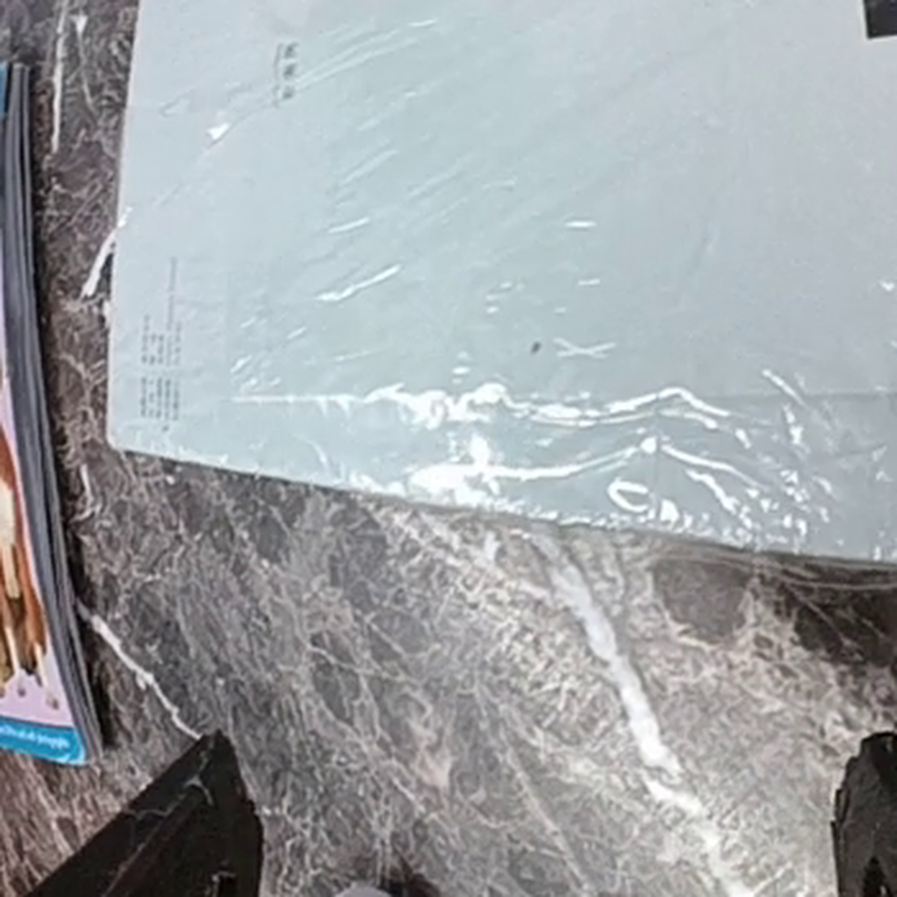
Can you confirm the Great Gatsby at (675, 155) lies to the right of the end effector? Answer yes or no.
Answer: yes
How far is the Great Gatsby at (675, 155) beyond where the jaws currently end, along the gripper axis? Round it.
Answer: 5 cm ahead.
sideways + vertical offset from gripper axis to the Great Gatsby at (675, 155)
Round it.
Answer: The gripper should go 2 cm right and 6 cm up.
